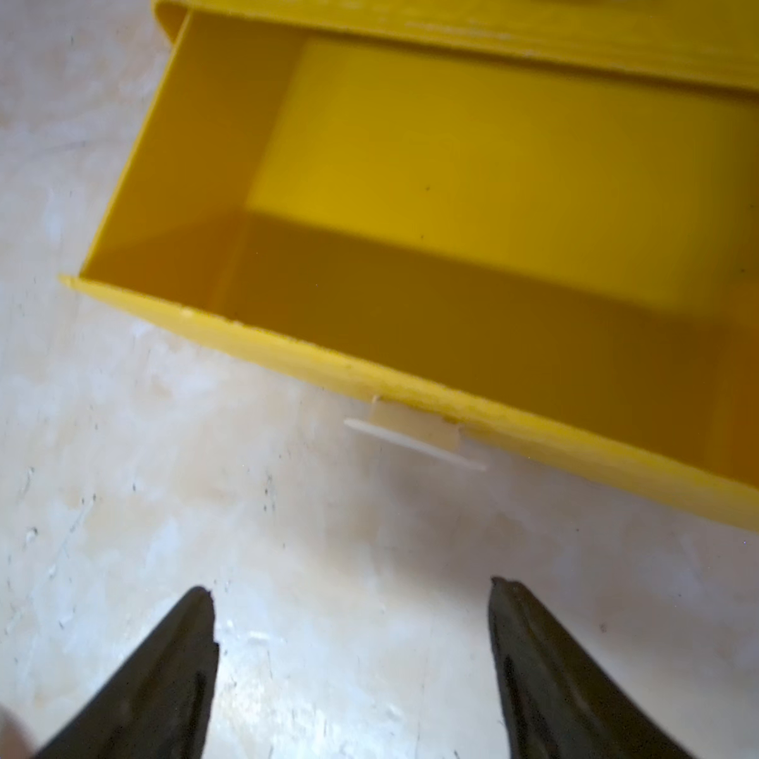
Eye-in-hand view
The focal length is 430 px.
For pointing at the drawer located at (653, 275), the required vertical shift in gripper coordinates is up.
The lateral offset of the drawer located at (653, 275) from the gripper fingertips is 10 cm to the right.
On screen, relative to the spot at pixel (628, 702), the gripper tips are higher.
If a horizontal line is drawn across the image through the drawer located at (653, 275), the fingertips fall below it.
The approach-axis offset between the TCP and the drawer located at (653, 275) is 8 cm.
